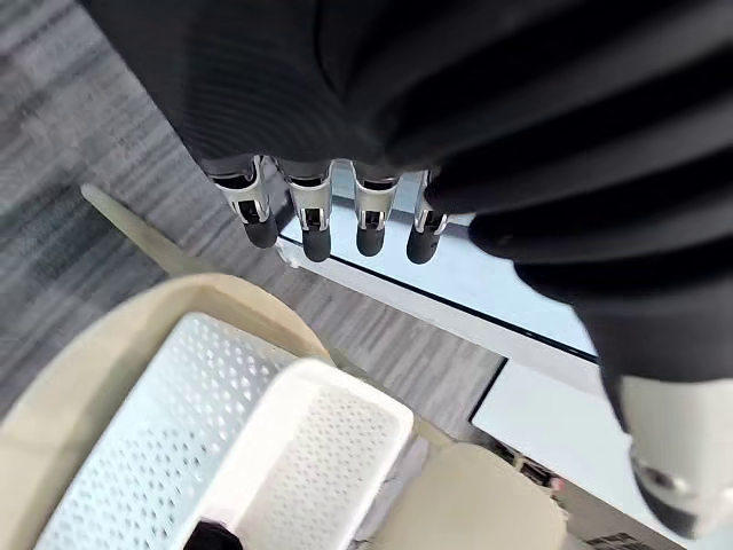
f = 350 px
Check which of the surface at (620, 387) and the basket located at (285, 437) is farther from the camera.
The basket located at (285, 437)

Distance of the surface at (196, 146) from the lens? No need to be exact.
87 mm

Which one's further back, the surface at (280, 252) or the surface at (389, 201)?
The surface at (280, 252)

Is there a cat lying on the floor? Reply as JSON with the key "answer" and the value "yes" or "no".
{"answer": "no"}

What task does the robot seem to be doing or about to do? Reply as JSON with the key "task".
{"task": "handling items in or around the baskets on the table"}

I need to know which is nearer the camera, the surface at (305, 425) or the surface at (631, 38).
The surface at (631, 38)

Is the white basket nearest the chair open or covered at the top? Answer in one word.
Open

